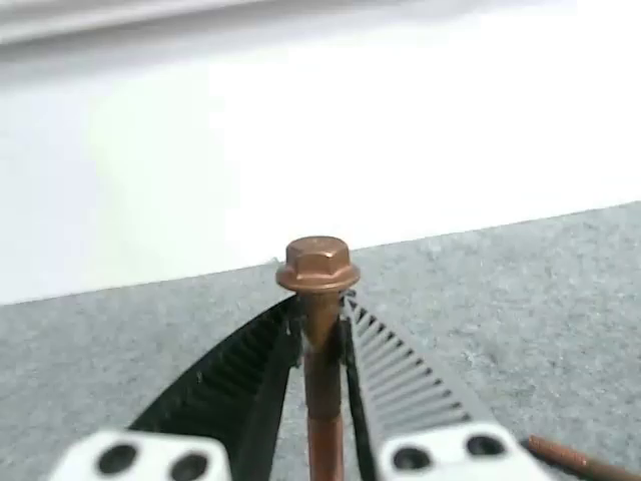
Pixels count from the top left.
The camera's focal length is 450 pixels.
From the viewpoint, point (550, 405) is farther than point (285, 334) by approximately 14.7 centimetres.
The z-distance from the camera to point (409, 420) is 8.5 centimetres.
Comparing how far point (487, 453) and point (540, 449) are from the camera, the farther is point (540, 449).
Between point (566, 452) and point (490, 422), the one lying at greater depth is point (566, 452).
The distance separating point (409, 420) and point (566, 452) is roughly 18.8 centimetres.
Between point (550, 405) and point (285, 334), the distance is 21.5 centimetres.
